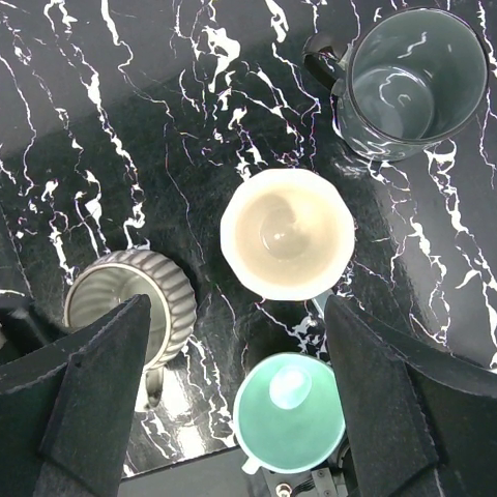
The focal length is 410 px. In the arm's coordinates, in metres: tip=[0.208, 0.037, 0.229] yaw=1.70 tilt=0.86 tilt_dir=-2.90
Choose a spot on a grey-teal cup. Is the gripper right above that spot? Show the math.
Grey-teal cup: pixel (410, 83)
Where the gripper would land: (260, 280)
Offset right in the image ≈ 0.122 m
Offset up in the image ≈ 0.160 m
Image right, in the arm's axes = (cos(yaw), sin(yaw)) = (cos(1.70), sin(1.70)) = (-0.129, 0.992)
Image up, in the arm's axes = (-sin(yaw), cos(yaw)) = (-0.992, -0.129)
Move = offset right × image right + offset up × image up = 0.122 × (-0.129, 0.992) + 0.160 × (-0.992, -0.129) = (-0.174, 0.100) m
New position = tip + move = (0.208, 0.037) + (-0.174, 0.100) = (0.034, 0.137) m
Length of the move = √((-0.174)² + 0.100²) = 0.201 m
Lined up (within 0.02 m)? 0.201 ≥ 0.02, so no
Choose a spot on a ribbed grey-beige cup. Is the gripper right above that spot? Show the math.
Ribbed grey-beige cup: pixel (123, 274)
Where the gripper would land: (260, 280)
Offset right in the image ≈ -0.109 m
Offset up in the image ≈ 0.000 m
Image right, in the arm's axes = (cos(yaw), sin(yaw)) = (cos(1.70), sin(1.70)) = (-0.129, 0.992)
Image up, in the arm's axes = (-sin(yaw), cos(yaw)) = (-0.992, -0.129)
Move = offset right × image right + offset up × image up = -0.109 × (-0.129, 0.992) + 0.000 × (-0.992, -0.129) = (0.014, -0.108) m
New position = tip + move = (0.208, 0.037) + (0.014, -0.108) = (0.222, -0.071) m
Length of the move = √(0.014² + (-0.108)²) = 0.109 m
Lined up (within 0.02 m)? 0.109 ≥ 0.02, so no
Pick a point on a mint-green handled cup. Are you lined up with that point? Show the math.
Mint-green handled cup: pixel (286, 413)
Where the gripper would land: (260, 280)
Offset right in the image ≈ 0.012 m
Offset up in the image ≈ -0.130 m
Image right, in the arm's axes = (cos(yaw), sin(yaw)) = (cos(1.70), sin(1.70)) = (-0.129, 0.992)
Image up, in the arm's axes = (-sin(yaw), cos(yaw)) = (-0.992, -0.129)
Move = offset right × image right + offset up × image up = 0.012 × (-0.129, 0.992) + (-0.130) × (-0.992, -0.129) = (0.127, 0.029) m
New position = tip + move = (0.208, 0.037) + (0.127, 0.029) = (0.335, 0.066) m
Length of the move = √(0.127² + 0.029²) = 0.130 m
Lined up (within 0.02 m)? 0.130 ≥ 0.02, so no
